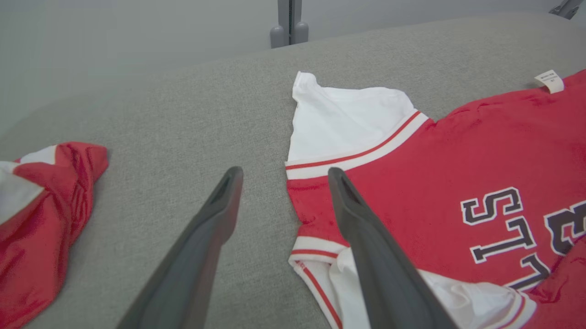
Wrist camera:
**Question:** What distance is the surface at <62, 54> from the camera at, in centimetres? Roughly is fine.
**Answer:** About 51 cm from the camera.

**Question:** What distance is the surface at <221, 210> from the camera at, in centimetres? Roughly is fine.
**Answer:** About 8 cm from the camera.

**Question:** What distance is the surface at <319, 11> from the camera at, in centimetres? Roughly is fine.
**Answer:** About 60 cm from the camera.

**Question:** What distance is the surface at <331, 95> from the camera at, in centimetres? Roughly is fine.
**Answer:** About 27 cm from the camera.

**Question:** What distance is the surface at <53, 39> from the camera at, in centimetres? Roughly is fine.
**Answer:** About 48 cm from the camera.

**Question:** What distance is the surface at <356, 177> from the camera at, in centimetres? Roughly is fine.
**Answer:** About 21 cm from the camera.

